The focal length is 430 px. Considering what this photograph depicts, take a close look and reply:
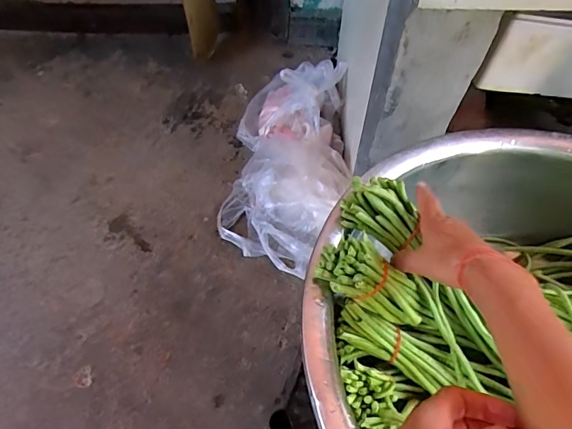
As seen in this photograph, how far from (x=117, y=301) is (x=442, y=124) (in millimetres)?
725

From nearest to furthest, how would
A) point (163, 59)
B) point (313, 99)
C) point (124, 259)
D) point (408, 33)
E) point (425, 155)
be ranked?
1. point (425, 155)
2. point (408, 33)
3. point (124, 259)
4. point (313, 99)
5. point (163, 59)

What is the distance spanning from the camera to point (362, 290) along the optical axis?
444 millimetres

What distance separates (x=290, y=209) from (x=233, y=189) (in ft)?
0.564

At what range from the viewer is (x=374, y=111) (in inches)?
31.22

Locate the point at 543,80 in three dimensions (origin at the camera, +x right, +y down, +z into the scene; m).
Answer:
(0.617, -0.322, 1.035)

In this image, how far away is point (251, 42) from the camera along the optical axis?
1390mm

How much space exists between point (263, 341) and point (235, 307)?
9.1 centimetres

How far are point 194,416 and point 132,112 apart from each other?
0.843m

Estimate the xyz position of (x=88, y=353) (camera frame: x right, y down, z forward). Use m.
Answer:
(-0.378, 0.265, 0.824)

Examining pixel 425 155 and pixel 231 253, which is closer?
pixel 425 155

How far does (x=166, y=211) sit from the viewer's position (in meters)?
1.023

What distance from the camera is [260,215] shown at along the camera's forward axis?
0.966m

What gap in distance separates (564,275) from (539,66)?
1.988 ft

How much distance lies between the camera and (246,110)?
1190 mm

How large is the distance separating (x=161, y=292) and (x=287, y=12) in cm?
92.8

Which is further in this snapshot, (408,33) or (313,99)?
(313,99)

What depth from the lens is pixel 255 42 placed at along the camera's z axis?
54.72 inches

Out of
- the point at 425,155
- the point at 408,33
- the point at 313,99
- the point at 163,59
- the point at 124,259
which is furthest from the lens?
the point at 163,59

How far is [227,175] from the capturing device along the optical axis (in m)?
1.075

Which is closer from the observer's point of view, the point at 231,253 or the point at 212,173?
the point at 231,253

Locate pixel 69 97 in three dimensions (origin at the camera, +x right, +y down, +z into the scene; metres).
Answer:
(-0.641, -0.346, 1.276)

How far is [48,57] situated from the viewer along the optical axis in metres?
1.387
